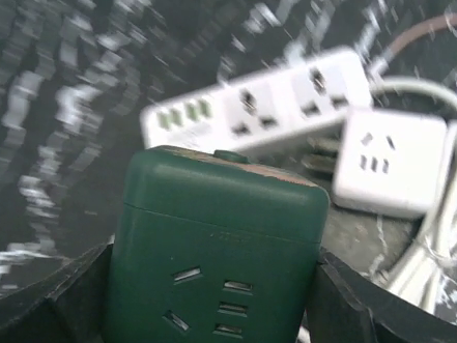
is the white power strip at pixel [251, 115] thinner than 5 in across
yes
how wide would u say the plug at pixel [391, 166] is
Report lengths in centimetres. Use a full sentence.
Width-wise, the plug at pixel [391, 166] comes in at 6.2 cm.
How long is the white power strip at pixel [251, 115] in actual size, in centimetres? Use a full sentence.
Tip to tip, the white power strip at pixel [251, 115] measures about 15.9 cm.
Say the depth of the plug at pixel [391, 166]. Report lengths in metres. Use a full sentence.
Relative to the camera, the plug at pixel [391, 166] sits at a depth of 0.263 m.
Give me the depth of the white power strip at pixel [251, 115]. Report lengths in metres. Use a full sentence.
The estimated depth of the white power strip at pixel [251, 115] from the camera is 0.313 m.
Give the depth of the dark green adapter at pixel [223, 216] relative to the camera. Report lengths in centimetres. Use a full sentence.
The distance from the camera to the dark green adapter at pixel [223, 216] is 11.8 cm.
